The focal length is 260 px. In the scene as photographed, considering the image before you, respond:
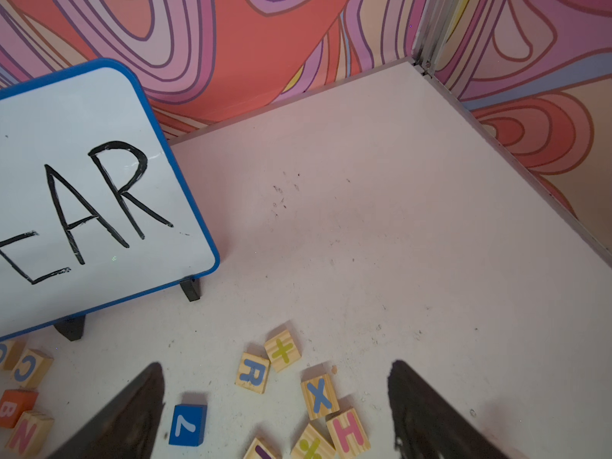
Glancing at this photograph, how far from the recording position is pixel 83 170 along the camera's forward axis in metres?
0.208

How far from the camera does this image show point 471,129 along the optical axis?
1.367 ft

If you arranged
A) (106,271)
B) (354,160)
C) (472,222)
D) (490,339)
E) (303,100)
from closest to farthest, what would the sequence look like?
(106,271) → (490,339) → (472,222) → (354,160) → (303,100)

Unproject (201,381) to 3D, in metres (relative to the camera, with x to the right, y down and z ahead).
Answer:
(-0.115, 0.153, 0.269)

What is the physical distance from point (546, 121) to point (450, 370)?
349 millimetres

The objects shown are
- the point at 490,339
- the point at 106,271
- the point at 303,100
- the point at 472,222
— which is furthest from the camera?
the point at 303,100

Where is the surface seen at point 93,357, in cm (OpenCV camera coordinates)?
(-25.1, 14.1, 27.8)

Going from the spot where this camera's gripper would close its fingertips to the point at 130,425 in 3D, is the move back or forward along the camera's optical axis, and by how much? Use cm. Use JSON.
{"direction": "back", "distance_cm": 2.6}

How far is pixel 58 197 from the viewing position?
0.214m

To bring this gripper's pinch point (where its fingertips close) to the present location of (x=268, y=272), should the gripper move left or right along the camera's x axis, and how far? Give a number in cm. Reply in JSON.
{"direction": "left", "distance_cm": 3.9}

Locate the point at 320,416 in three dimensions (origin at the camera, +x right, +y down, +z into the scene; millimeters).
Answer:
(12, 163, 244)

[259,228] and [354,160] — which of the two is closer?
[259,228]

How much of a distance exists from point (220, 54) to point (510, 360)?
51.5cm

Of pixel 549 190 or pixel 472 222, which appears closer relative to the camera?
pixel 472 222

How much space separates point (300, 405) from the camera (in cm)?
26.0

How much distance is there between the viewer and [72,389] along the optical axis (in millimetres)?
264

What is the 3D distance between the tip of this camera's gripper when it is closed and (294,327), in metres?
0.205

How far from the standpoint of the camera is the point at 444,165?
0.389 metres

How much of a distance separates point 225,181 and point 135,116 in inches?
7.44

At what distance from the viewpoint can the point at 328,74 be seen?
1.597ft

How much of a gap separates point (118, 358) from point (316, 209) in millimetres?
296

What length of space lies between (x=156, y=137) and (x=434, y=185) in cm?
34.6

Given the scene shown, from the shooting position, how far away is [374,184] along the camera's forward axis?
0.378 metres

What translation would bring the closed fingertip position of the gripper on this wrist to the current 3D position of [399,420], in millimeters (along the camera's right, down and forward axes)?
(41, 10, -4)

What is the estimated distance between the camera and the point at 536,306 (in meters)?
0.302

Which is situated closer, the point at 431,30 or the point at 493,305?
the point at 493,305

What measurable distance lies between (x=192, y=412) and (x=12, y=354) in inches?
9.55
